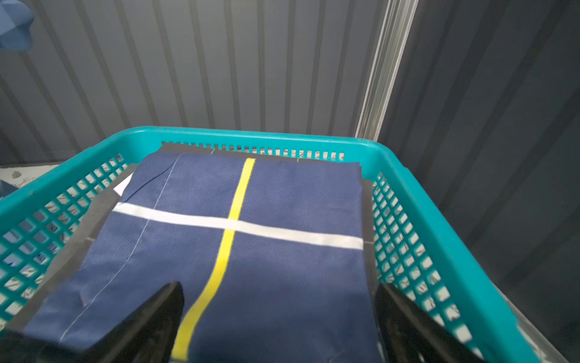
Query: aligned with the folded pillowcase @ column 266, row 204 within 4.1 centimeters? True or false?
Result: True
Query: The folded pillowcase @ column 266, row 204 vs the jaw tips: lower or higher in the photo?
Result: Higher
